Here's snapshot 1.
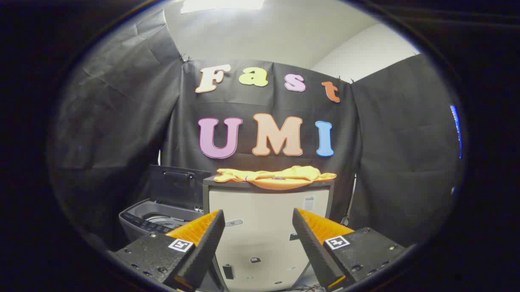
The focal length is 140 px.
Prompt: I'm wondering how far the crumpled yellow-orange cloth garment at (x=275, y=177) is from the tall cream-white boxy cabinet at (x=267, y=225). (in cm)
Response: 16.2 centimeters.

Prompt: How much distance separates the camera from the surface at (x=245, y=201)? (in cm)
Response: 32.8 centimeters.

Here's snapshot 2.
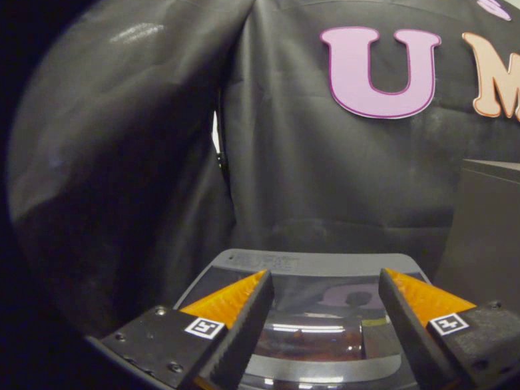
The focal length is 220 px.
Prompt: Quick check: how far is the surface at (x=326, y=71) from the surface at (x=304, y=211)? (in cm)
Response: 42.1 centimeters.

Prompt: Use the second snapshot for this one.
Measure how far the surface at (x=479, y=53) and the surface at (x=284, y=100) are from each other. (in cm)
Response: 55.8 centimeters.

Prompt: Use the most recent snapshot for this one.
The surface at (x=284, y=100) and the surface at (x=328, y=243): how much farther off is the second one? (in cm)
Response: 8.7 centimeters.

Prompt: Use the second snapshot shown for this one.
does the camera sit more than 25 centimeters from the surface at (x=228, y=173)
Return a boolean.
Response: True

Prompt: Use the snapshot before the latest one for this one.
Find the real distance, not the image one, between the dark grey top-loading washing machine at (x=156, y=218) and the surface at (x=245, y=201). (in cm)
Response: 50.4 centimeters.

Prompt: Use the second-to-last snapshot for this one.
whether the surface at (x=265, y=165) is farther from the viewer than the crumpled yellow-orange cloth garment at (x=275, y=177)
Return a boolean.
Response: True

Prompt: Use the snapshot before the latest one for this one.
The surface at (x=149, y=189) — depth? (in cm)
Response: 50.4 centimeters.

